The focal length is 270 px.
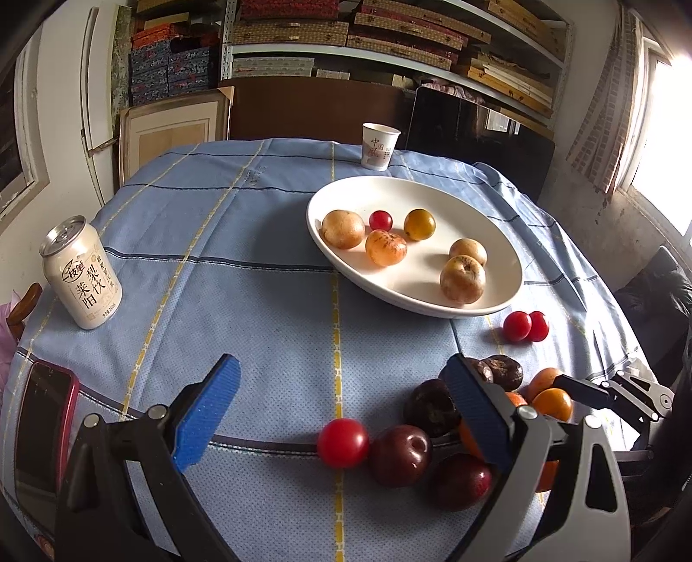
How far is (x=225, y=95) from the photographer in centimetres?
89.6

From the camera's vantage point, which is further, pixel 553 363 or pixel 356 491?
pixel 553 363

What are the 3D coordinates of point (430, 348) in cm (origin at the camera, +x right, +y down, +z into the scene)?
(7.4, 5.3, 20.9)

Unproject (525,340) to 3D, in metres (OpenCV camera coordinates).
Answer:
(0.193, 0.058, 0.228)

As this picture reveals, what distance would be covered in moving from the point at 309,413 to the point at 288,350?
50 millimetres

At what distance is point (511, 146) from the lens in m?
1.099

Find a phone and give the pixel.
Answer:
(41, 419)

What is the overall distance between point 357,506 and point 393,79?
4.815ft

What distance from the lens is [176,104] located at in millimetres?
865

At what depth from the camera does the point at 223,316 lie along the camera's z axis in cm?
20.3

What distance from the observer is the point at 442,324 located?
0.751 ft

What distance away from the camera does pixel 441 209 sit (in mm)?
359

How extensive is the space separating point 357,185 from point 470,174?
0.410 m

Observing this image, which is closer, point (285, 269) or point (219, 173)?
point (285, 269)

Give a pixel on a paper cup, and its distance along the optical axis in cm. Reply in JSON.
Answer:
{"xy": [379, 145], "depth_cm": 43.6}

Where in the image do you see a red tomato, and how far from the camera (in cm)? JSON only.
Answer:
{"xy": [343, 442], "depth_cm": 12.7}

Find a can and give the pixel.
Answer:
(82, 279)

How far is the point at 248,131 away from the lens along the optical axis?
41.59 inches

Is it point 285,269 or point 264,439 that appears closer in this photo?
point 264,439

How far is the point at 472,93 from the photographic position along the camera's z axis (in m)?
1.076
